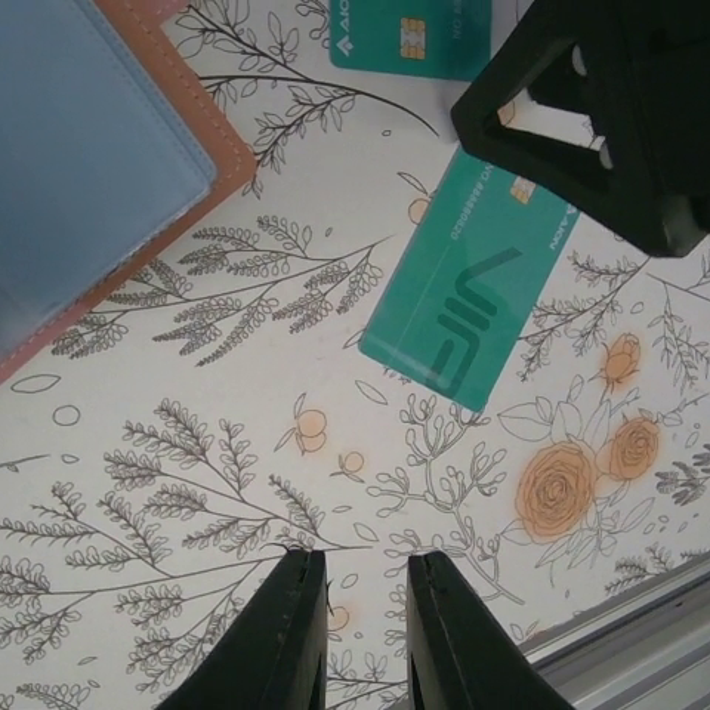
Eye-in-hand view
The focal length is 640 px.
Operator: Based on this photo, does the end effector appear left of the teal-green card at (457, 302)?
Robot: Yes.
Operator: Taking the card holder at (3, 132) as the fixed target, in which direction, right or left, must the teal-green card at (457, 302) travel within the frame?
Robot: Left.
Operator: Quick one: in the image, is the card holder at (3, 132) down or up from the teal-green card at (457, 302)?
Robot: Up.
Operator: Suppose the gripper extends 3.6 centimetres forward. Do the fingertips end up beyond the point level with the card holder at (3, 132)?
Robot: No.
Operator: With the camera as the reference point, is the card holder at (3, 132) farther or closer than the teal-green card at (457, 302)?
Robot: Closer.
